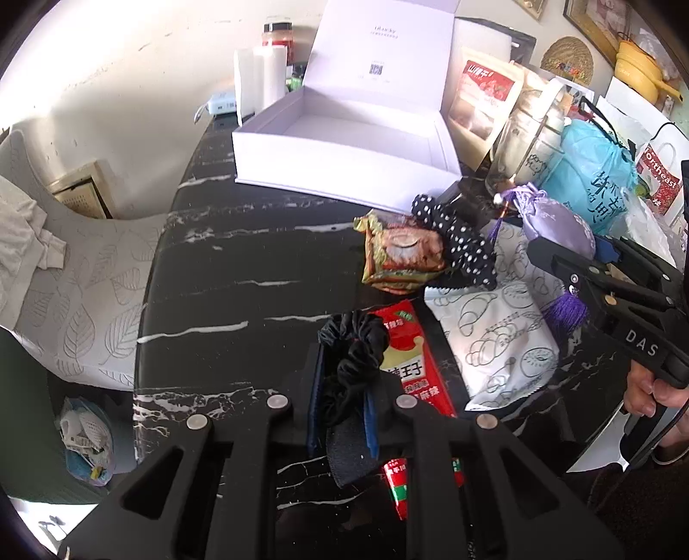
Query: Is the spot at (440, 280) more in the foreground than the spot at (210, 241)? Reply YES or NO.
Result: YES
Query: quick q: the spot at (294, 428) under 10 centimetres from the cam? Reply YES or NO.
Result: YES
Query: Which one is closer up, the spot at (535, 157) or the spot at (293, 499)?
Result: The spot at (293, 499)
